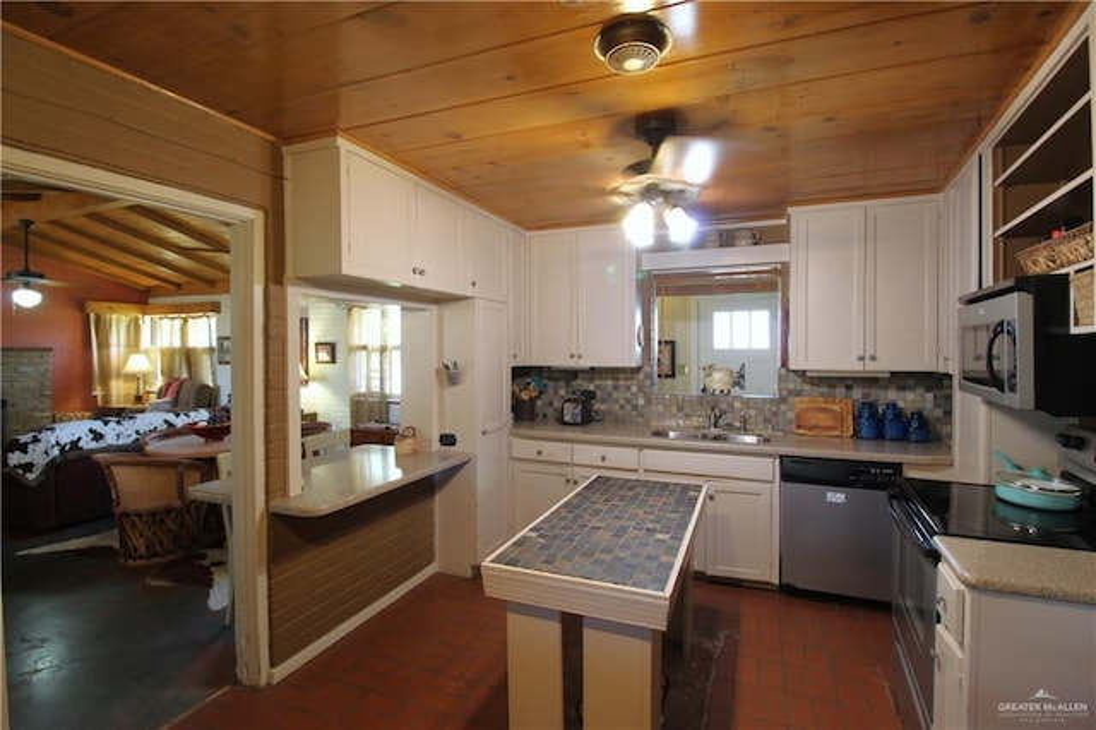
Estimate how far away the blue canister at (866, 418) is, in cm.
321.9
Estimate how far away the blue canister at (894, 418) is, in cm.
316.4
